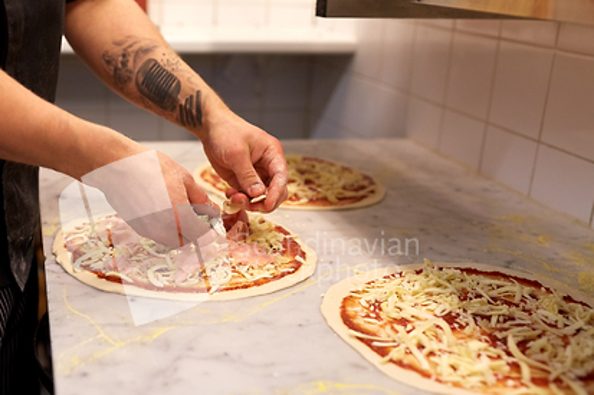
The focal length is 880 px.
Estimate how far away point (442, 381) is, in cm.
76.0
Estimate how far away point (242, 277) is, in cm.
92.8
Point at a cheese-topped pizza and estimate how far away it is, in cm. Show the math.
Pixel: (189, 266)
Edge pixels: (53, 252), (315, 263)
Apparent size = √((315 − 53)² + (263 − 252)²) = 262 px
Actual size ≈ 28.2 cm
Distance = focal length × actual size ÷ apparent size = 880 × 28.2 ÷ 262 = 94.7 cm
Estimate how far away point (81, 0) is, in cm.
103.9
